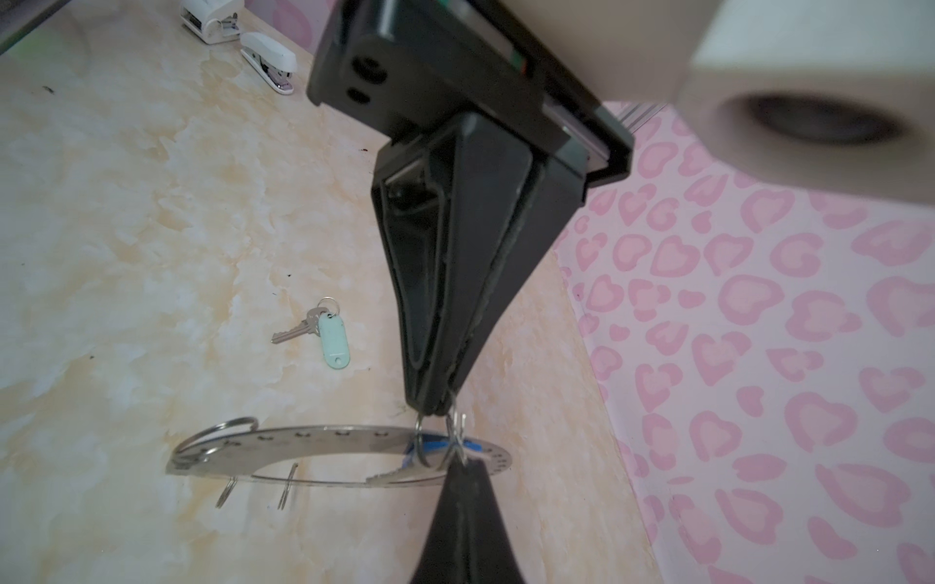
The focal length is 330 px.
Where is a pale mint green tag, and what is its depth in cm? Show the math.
Pixel: (336, 349)
Edge pixels: (328, 313), (339, 368)
Apparent span = sqrt((339 - 328)^2 + (368 - 313)^2) = 56 px
Physical span ≈ 4.8 cm
Depth = focal length * physical span / apparent span = 330 * 4.8 / 56 = 28.3 cm
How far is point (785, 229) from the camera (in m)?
0.462
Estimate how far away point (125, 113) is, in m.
0.261
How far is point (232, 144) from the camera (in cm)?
31.2
